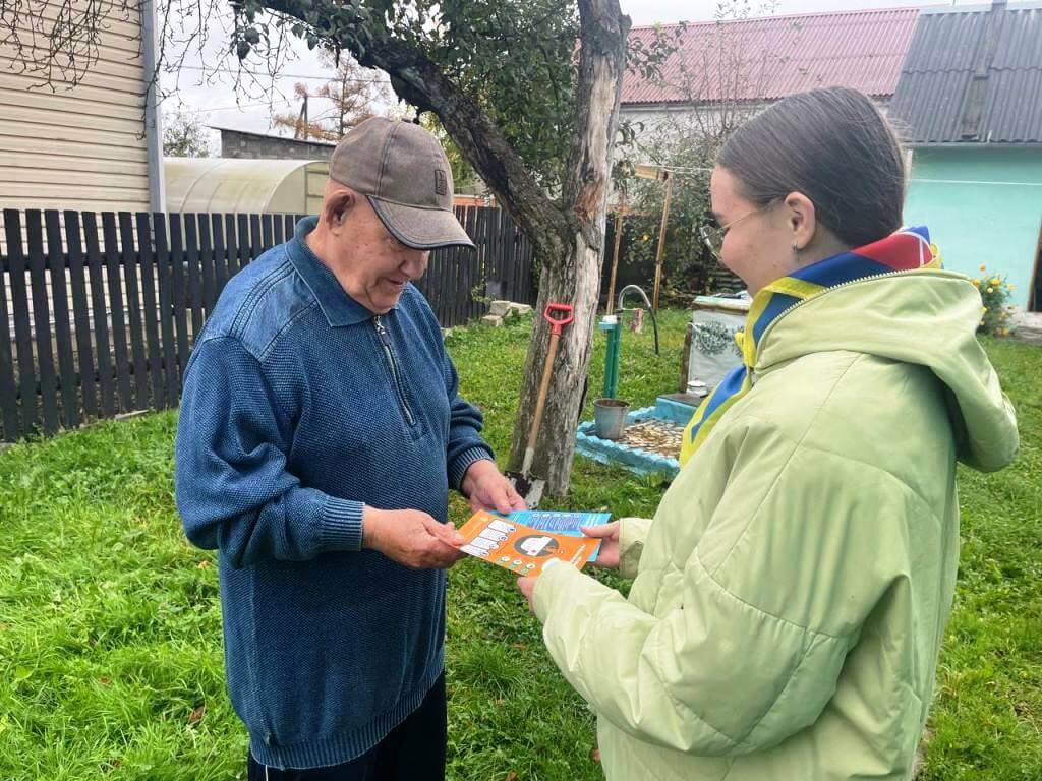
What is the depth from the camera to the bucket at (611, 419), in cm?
634.4
